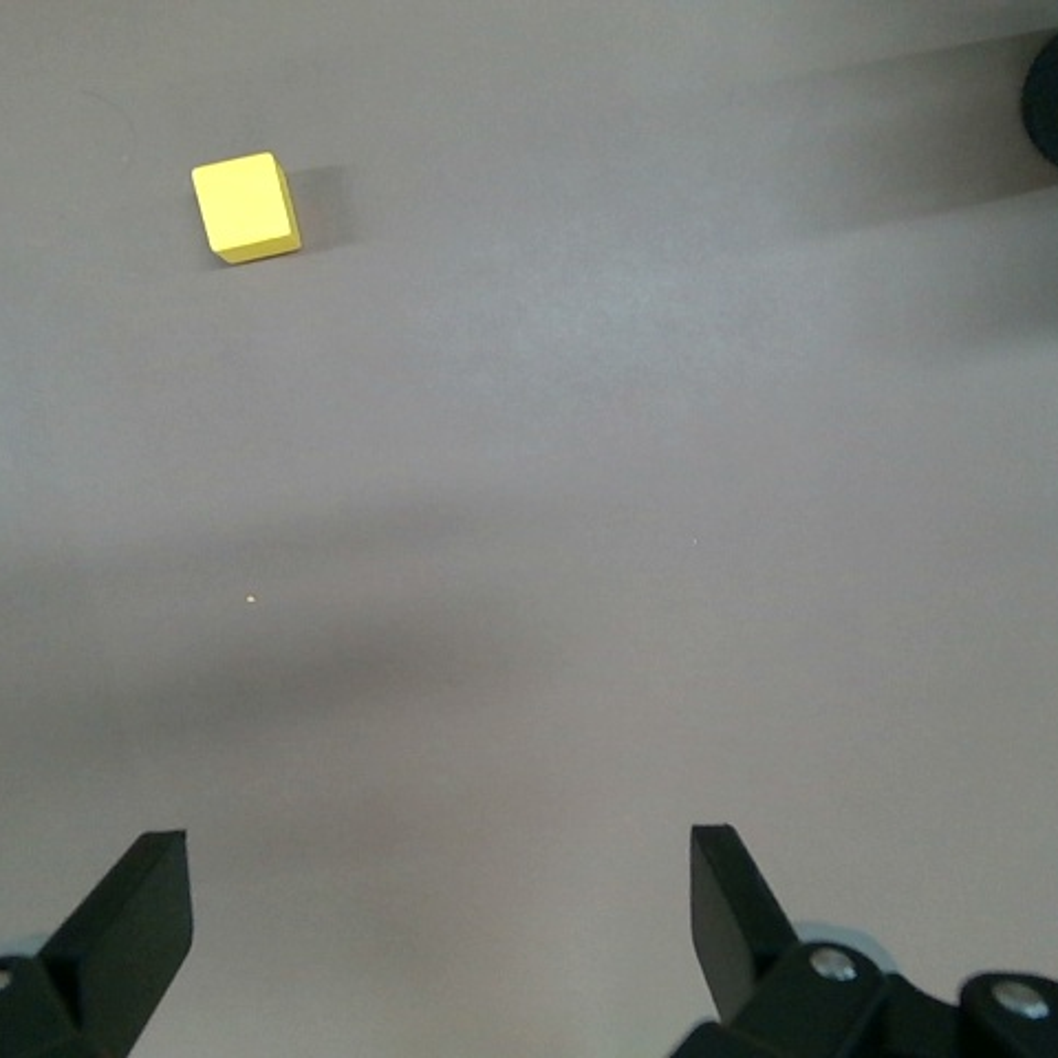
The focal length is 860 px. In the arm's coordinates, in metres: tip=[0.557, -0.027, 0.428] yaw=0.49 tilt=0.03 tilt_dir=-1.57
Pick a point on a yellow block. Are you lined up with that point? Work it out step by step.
Yellow block: at (243, 197)
Going straight down, the gripper lands at: (483, 534)
Error right in the picture: about -0.139 m
Error up in the picture: about 0.210 m
Picture right, in the arm's axes = (cos(yaw), sin(yaw)) = (cos(0.49), sin(0.49)) = (0.882, 0.471)
Picture up, in the arm's axes = (-sin(yaw), cos(yaw)) = (-0.471, 0.882)
Move = error right * picture right + error up * picture up = -0.139 * (0.882, 0.471) + 0.210 * (-0.471, 0.882) = (-0.222, 0.120) m
Target = tip + move = (0.557, -0.027) + (-0.222, 0.120) = (0.335, 0.093) m
Distance to move = sqrt((-0.222)^2 + 0.120^2) = 0.252 m
Lined up (within 0.02 m)? 0.252 >= 0.02, so no
